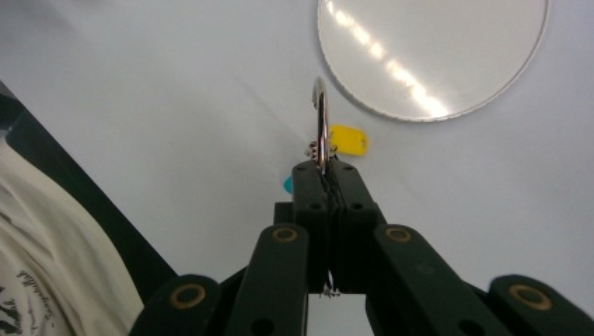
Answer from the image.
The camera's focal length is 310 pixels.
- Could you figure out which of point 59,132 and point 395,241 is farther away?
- point 59,132
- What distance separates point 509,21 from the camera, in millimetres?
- 232 mm
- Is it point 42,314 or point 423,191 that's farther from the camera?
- point 42,314
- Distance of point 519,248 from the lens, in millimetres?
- 252 mm
